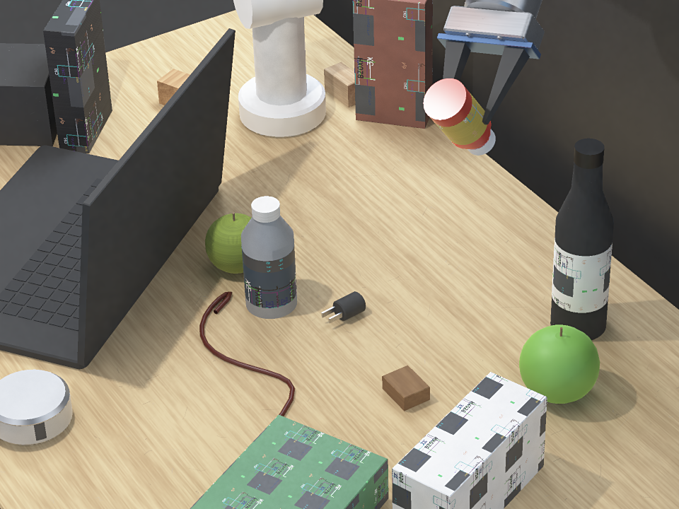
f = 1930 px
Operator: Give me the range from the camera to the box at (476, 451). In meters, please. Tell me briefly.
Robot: Somewhere near 1.79 m.
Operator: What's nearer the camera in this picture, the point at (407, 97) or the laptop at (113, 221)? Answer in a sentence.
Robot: Pretty sure it's the laptop at (113, 221).
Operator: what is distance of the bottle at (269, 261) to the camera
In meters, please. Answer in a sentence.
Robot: The bottle at (269, 261) sits about 2.06 m away.
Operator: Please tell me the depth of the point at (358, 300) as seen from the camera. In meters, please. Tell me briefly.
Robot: 2.09 m or so.
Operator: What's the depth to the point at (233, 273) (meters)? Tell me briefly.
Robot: 2.16 m, roughly.
